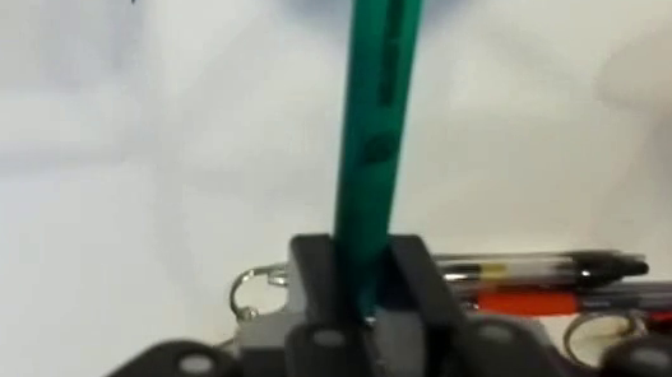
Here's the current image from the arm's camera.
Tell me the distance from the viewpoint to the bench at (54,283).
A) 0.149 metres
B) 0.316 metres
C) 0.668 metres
B) 0.316 metres

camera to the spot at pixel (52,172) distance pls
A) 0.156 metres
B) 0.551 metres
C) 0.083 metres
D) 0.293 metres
D) 0.293 metres

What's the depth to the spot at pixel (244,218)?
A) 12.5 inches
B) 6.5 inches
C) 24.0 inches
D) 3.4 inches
A) 12.5 inches

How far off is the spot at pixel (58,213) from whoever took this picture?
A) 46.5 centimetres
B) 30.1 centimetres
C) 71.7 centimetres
B) 30.1 centimetres

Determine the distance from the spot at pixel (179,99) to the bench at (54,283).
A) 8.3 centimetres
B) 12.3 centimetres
A) 8.3 centimetres

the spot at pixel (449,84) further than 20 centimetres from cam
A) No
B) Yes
B) Yes

